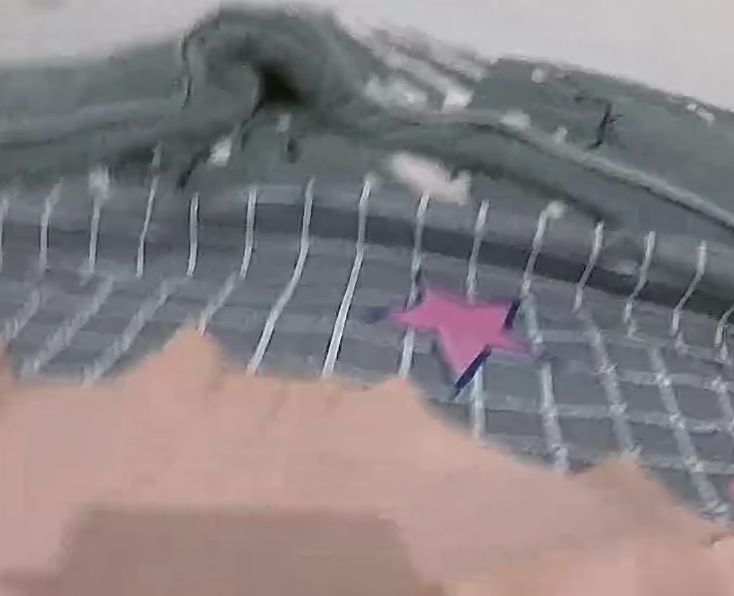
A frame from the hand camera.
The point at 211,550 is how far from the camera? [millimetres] Approximately 195 millimetres
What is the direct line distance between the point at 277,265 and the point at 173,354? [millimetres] Approximately 158 millimetres
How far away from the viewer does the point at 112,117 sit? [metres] Approximately 0.504 metres
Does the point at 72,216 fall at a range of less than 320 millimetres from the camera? No
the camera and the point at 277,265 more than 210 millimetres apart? Yes
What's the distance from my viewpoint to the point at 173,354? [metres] Approximately 0.320 metres
